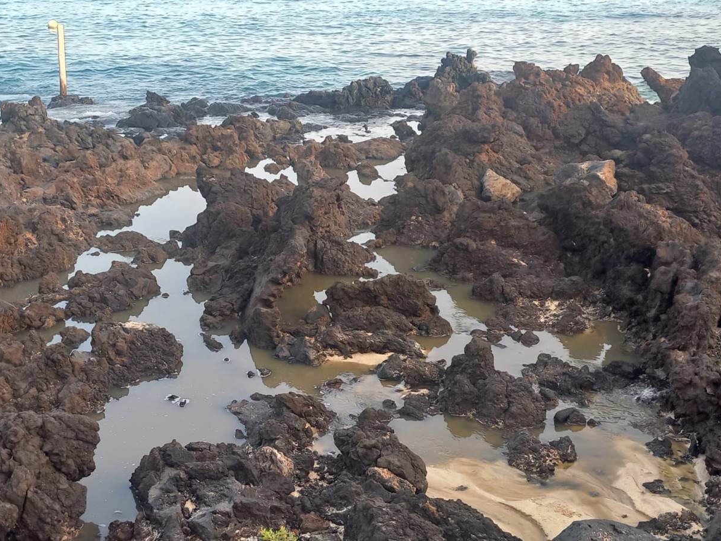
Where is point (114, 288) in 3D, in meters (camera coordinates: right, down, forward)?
(-3.69, 0.27, 13.09)

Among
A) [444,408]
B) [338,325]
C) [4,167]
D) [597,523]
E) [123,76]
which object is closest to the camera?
[597,523]

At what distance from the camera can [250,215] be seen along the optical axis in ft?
50.3

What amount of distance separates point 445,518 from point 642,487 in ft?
7.74

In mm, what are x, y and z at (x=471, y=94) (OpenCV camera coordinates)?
(2728, -4324, 21606)

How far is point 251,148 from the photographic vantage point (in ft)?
70.1

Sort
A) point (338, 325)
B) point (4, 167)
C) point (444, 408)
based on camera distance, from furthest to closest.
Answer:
point (4, 167) > point (338, 325) > point (444, 408)

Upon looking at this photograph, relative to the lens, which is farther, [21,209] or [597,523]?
[21,209]

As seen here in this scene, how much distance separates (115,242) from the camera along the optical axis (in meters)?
15.4

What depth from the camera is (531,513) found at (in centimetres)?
802

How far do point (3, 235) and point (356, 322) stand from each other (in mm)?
6257

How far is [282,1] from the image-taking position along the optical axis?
62049 millimetres

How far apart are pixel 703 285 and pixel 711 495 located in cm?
392

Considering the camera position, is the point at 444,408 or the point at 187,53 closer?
the point at 444,408

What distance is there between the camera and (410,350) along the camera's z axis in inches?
446

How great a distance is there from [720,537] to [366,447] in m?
3.15

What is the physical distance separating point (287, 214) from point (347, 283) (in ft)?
7.65

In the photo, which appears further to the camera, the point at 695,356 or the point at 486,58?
the point at 486,58

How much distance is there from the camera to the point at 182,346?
11684 millimetres

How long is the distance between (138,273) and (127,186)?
18.3ft

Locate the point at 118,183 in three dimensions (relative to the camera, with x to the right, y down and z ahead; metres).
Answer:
(-5.09, -1.83, 18.41)

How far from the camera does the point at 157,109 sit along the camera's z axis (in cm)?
2607

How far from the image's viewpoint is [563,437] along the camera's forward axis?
365 inches
